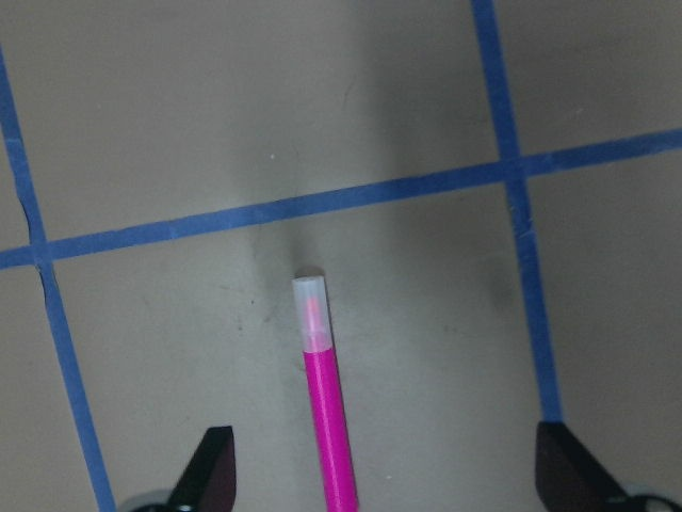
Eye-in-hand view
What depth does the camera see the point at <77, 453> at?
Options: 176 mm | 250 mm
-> 250 mm
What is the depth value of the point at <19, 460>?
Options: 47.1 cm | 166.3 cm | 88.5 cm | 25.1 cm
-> 25.1 cm
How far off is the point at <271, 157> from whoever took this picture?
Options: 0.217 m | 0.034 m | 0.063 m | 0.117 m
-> 0.217 m
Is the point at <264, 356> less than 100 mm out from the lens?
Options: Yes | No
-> No
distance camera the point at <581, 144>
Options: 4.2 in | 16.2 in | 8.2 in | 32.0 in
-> 8.2 in
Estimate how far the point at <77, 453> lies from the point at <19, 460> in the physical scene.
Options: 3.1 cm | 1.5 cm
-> 3.1 cm
